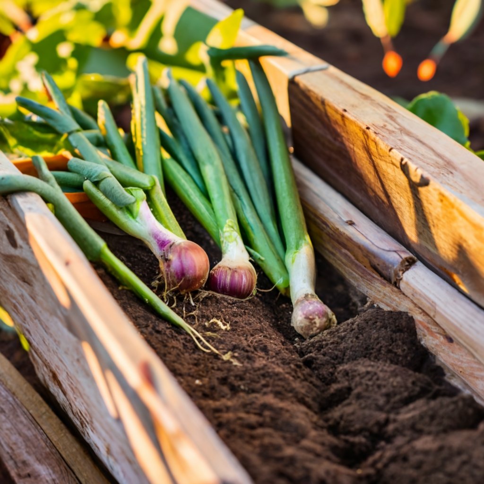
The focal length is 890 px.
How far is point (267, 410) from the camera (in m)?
0.579
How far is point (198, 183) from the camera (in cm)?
77.5
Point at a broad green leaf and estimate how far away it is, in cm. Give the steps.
Position in the image: (442, 115)
Endpoints: (417, 96), (468, 135)
Apparent size = √((468 − 417)² + (135 − 96)²) = 64 px
True size ≈ 6.1 cm
Distance = focal length × true size / apparent size = 890 × 6.1 / 64 = 84.8 cm
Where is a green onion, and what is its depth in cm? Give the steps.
Position in the image: (291, 219)
Endpoints: (257, 60), (315, 333)
Apparent size = √((315 − 257)² + (333 − 60)²) = 279 px
True size ≈ 23.1 cm
Distance = focal length × true size / apparent size = 890 × 23.1 / 279 = 73.7 cm
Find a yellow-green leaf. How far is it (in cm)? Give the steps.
Position in the image: (225, 31)
Endpoints: (212, 46), (243, 10)
Apparent size = √((243 − 212)² + (46 − 10)²) = 48 px
True size ≈ 4.8 cm
Distance = focal length × true size / apparent size = 890 × 4.8 / 48 = 89.0 cm
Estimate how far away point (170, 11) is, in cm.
98.8
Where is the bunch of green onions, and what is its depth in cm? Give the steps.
Position in the image: (201, 179)
Endpoints: (46, 75), (334, 319)
Apparent size = √((334 − 46)² + (319 − 75)²) = 377 px
True size ≈ 32.3 cm
Distance = focal length × true size / apparent size = 890 × 32.3 / 377 = 76.3 cm
